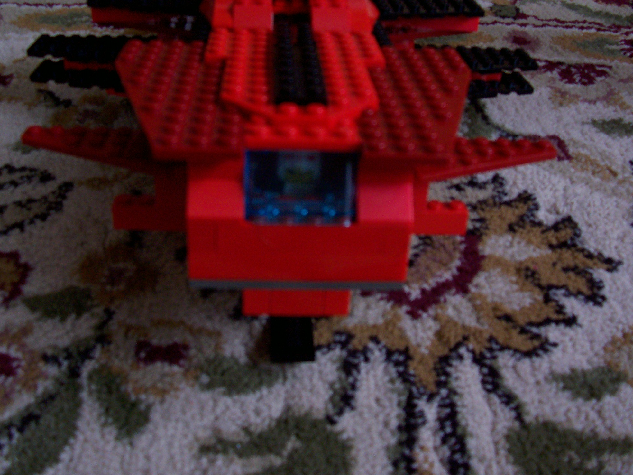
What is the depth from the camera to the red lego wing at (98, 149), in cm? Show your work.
Edges: (22, 134), (158, 166)
Physical size across the view ≈ 4.9 cm
Size in the image = √((158 − 22)² + (166 − 134)²) = 140 px
Focal length ≈ 730 px
Distance from the camera = focal length × physical size / size in the image = 730 × 4.9 / 140 = 25.6 cm
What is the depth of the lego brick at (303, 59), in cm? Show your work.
Edges: (299, 14), (300, 105)
Physical size across the view ≈ 3.3 cm
Size in the image = √((300 − 299)² + (105 − 14)²) = 91 px
Distance from the camera = focal length × physical size / size in the image = 730 × 3.3 / 91 = 26.5 cm
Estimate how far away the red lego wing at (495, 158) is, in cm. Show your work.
Edges: (416, 172), (553, 145)
Physical size across the view ≈ 5.1 cm
Size in the image = √((553 − 416)² + (172 − 145)²) = 140 px
Distance from the camera = focal length × physical size / size in the image = 730 × 5.1 / 140 = 26.6 cm
